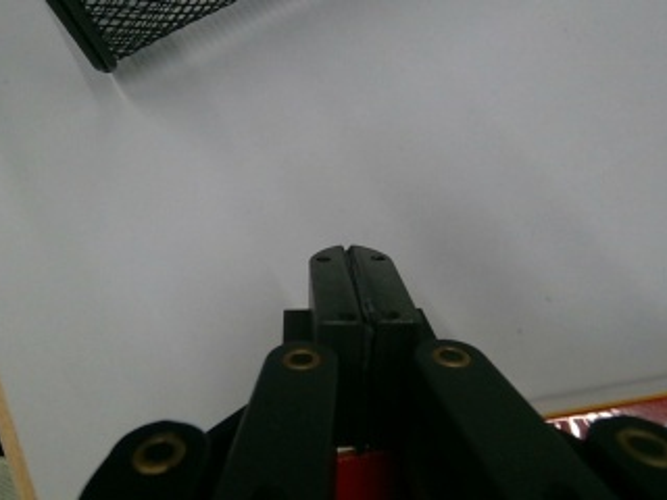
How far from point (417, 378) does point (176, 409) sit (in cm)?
8.7

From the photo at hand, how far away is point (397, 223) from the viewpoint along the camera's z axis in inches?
5.79

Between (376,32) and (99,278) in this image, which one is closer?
(99,278)

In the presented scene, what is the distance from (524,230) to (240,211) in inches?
3.58

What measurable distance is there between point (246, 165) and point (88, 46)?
0.217 ft

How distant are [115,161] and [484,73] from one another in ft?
0.44

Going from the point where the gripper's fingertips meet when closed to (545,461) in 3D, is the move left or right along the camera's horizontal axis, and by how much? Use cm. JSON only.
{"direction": "right", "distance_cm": 2.1}

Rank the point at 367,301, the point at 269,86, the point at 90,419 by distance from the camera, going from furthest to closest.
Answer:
1. the point at 269,86
2. the point at 90,419
3. the point at 367,301

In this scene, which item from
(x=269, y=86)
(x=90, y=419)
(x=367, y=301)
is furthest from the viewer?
(x=269, y=86)

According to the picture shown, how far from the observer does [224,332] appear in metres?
0.14

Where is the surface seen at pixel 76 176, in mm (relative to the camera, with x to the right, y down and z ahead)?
(-89, -26, 151)

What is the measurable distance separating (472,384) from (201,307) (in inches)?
3.72

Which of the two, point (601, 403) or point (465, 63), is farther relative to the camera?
point (465, 63)

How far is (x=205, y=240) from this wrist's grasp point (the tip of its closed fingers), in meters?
0.06

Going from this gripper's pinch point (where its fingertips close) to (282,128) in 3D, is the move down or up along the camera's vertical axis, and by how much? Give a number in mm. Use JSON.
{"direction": "up", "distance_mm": 49}

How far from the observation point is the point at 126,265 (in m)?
0.14

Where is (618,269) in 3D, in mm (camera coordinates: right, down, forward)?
(87, 6, 144)

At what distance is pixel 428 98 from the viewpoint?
0.16 m

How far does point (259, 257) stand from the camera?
5.63 inches

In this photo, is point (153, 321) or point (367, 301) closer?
point (367, 301)

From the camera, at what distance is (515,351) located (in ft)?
0.45

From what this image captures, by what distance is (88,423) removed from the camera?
0.13 m

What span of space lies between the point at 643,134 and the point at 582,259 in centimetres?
5.2

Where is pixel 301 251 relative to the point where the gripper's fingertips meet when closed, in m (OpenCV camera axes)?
(-0.013, -0.006, 0.031)

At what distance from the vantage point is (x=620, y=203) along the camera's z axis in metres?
0.15

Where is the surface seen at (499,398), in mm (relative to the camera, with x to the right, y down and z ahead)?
(22, 20, 62)

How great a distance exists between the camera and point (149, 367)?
5.20 inches
